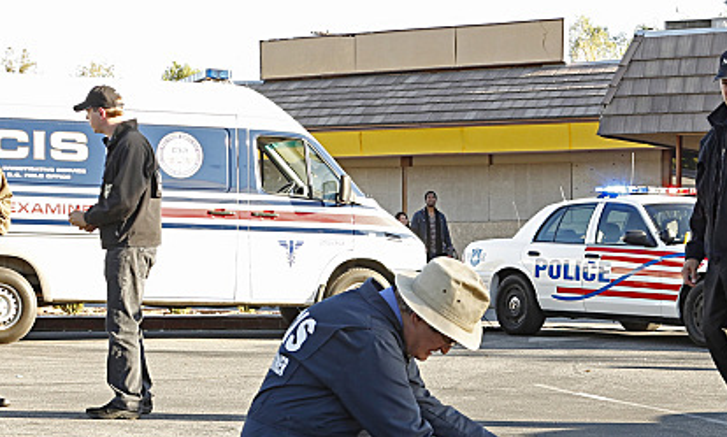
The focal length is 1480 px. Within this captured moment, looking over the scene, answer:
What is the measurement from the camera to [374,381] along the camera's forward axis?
4.64 m

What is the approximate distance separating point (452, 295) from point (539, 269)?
41.0 feet

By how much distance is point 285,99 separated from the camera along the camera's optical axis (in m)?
30.7

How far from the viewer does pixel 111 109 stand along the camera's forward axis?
944 centimetres

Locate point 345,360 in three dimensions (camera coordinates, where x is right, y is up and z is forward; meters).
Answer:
(-0.06, -0.45, 4.68)

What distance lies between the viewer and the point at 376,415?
183 inches

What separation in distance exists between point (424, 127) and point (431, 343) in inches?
930

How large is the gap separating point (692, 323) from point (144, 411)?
7.32m

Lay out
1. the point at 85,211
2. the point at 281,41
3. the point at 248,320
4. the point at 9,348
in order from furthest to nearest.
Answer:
the point at 281,41 > the point at 248,320 > the point at 9,348 > the point at 85,211

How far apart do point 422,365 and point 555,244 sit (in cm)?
457

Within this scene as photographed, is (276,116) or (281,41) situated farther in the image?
(281,41)

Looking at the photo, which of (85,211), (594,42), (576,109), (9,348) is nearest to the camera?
(85,211)

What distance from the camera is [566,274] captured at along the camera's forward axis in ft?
54.9

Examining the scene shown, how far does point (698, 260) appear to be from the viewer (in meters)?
8.30

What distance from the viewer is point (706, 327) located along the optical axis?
787 centimetres

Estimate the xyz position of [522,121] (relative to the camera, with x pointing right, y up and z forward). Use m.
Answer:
(2.93, 1.78, 27.38)

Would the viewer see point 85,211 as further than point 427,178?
No

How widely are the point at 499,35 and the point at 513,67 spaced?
678 millimetres

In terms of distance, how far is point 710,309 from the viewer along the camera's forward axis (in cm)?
781

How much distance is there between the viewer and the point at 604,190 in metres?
17.0

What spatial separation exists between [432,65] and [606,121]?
23.7 feet

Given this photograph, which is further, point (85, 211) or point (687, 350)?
point (687, 350)

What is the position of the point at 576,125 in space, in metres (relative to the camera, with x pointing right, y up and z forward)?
(3.92, 1.71, 27.23)
